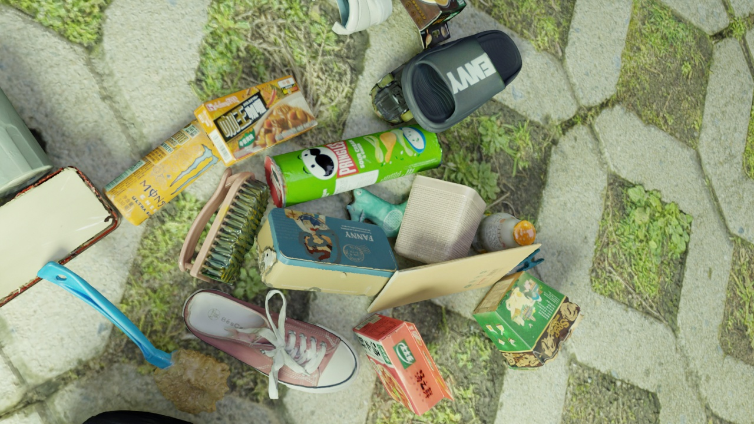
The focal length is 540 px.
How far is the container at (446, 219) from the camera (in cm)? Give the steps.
Opposite edges: (451, 182), (427, 263)
Physical span across the view ~ 11.7 cm
Span in pixels = sqrt((451 - 427)**2 + (263 - 182)**2) = 84 px
Distance from the camera = focal length * physical span / span in pixels = 540 * 11.7 / 84 = 75.2 cm
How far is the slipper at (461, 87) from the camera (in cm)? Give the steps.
Opposite edges: (407, 107), (514, 43)
Physical span across the view ~ 17.6 cm
Span in pixels = sqrt((514 - 407)**2 + (107 - 43)**2) = 125 px
Distance from the camera = focal length * physical span / span in pixels = 540 * 17.6 / 125 = 76.0 cm
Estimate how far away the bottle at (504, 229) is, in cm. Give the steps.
Opposite edges: (472, 243), (536, 230)
Physical span across the view ~ 9.4 cm
Span in pixels = sqrt((536 - 472)**2 + (243 - 230)**2) = 65 px
Distance from the camera = focal length * physical span / span in pixels = 540 * 9.4 / 65 = 78.1 cm
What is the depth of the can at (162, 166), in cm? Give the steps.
Opposite edges: (117, 209), (209, 139)
Physical span across the view ~ 13.8 cm
Span in pixels = sqrt((209 - 117)**2 + (209 - 139)**2) = 116 px
Distance from the camera = focal length * physical span / span in pixels = 540 * 13.8 / 116 = 64.2 cm
